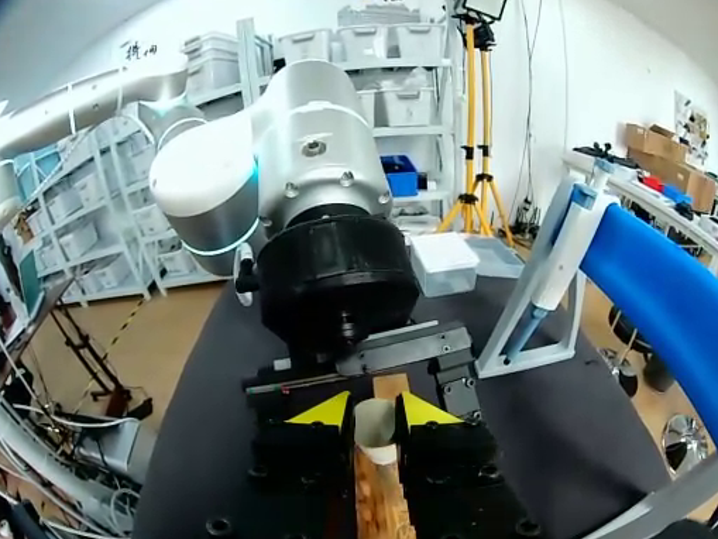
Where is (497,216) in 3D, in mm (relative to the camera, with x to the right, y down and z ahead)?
(1172, -467, 2326)

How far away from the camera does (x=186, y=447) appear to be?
0.305m

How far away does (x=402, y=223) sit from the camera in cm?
202.0

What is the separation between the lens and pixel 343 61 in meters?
1.462

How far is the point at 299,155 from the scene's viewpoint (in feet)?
0.575

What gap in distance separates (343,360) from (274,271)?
0.216 feet

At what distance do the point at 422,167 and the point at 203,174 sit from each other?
219.7 centimetres

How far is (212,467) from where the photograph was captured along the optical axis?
28.2 centimetres

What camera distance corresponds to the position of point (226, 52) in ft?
4.566

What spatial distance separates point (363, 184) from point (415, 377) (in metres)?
0.299

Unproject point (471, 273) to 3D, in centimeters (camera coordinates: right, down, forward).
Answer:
(20.5, 0.5, 51.5)

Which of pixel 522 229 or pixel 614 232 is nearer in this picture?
pixel 614 232

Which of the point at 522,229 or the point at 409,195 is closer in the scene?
the point at 409,195

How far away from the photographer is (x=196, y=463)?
0.285 meters

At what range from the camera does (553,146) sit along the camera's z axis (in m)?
2.062

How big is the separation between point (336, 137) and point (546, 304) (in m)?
0.225

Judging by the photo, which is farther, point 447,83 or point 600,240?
point 447,83

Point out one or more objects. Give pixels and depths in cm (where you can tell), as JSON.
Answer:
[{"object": "rack", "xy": [385, 536]}, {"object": "stopper", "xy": [374, 425]}, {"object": "pipette", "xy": [550, 280], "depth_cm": 22.2}]
